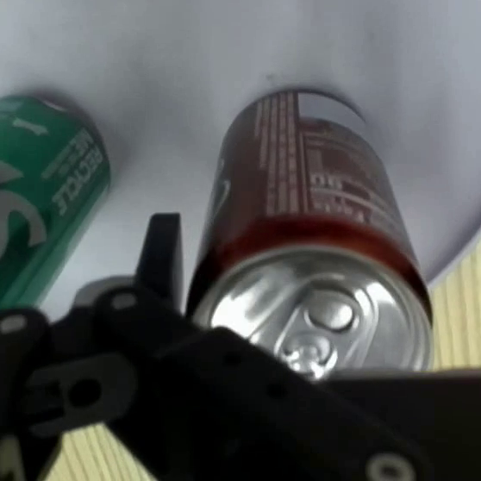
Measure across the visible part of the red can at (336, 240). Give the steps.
Actual size ≈ 5.3 cm
Opposite edges: (209, 212), (413, 257)
Apparent size = √((413 − 209)² + (257 − 212)²) = 209 px
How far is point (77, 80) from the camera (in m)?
0.23
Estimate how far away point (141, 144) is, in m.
0.24
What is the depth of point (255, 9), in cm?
21.2
